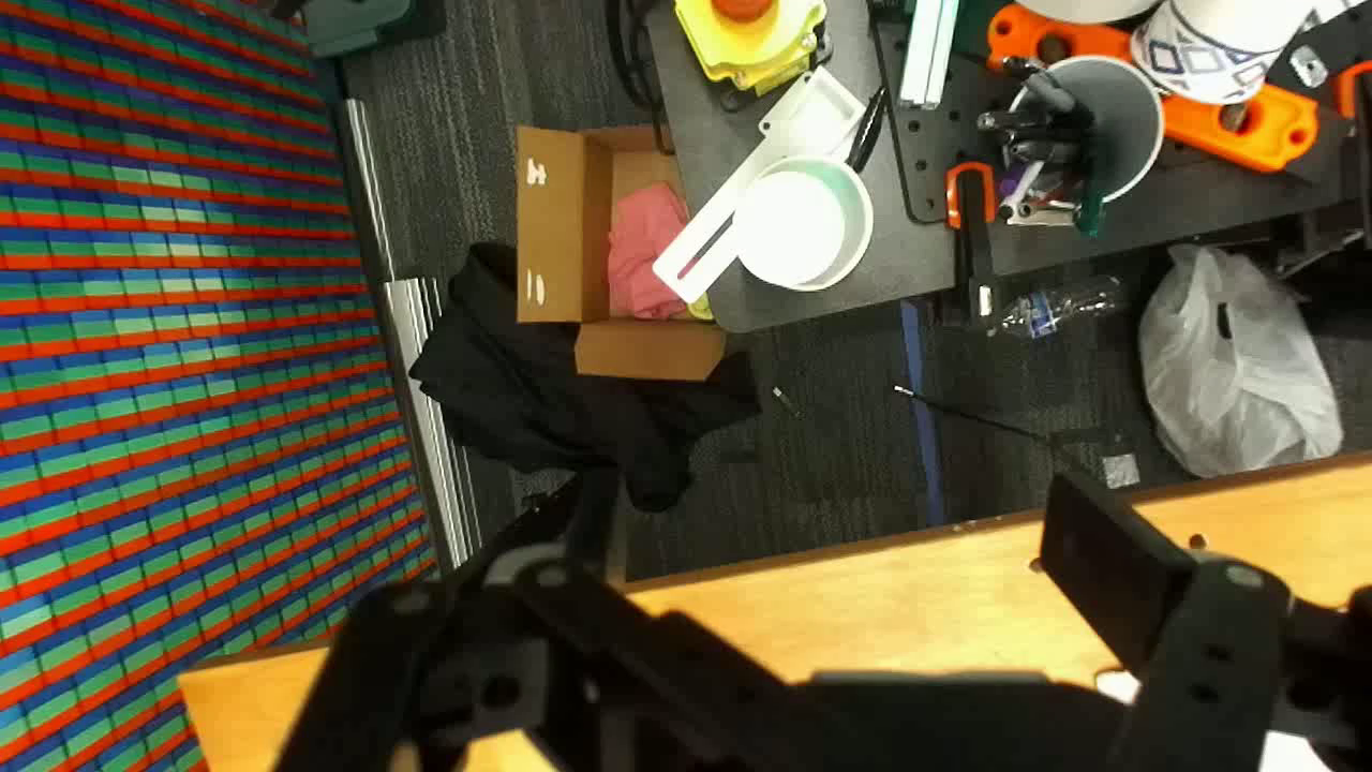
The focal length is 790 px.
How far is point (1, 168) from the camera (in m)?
0.739
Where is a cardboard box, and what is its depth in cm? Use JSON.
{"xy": [583, 167], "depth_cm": 117.7}
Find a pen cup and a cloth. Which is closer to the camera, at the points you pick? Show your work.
Pen cup: pixel (1107, 84), depth ≈ 43.6 cm
Cloth: pixel (545, 416), depth ≈ 133.8 cm
Comparison: 43.6 < 133.8
Closer: pen cup
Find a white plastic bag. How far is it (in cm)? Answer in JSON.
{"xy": [1236, 382], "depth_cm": 110.3}
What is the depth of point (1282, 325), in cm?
110.1
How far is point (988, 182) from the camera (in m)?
0.497
